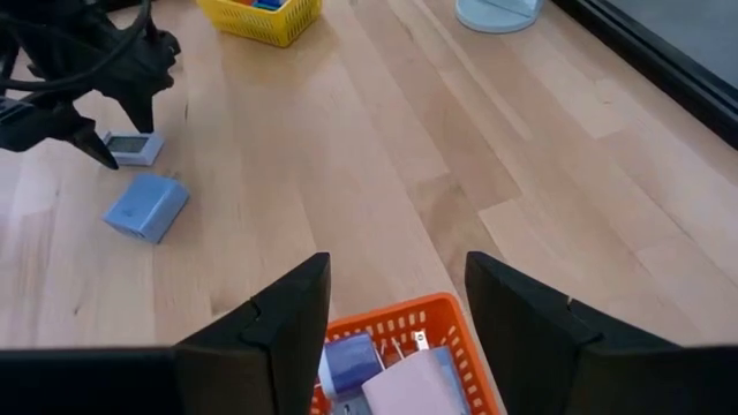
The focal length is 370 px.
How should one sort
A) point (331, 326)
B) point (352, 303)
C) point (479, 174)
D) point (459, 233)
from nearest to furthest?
point (331, 326)
point (352, 303)
point (459, 233)
point (479, 174)

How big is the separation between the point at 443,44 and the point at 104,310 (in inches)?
17.63

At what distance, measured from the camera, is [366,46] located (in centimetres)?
46.9

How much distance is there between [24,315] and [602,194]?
504 millimetres

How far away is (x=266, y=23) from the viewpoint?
456mm

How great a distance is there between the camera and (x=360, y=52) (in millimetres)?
464

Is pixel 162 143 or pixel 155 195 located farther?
pixel 162 143

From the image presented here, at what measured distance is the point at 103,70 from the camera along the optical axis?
1.009 feet

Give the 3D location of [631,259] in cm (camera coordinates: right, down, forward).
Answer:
(20.5, 4.3, 28.8)

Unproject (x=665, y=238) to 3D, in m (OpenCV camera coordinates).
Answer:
(0.238, 0.026, 0.295)

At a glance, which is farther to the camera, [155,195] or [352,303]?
[155,195]

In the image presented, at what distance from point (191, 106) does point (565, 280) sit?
1.403ft

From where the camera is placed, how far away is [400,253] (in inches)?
12.26

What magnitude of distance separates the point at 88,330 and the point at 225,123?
235mm

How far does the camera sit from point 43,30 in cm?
28.0

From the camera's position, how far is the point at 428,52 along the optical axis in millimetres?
452

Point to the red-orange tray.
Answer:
(403, 357)

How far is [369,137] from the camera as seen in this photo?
1.261 ft
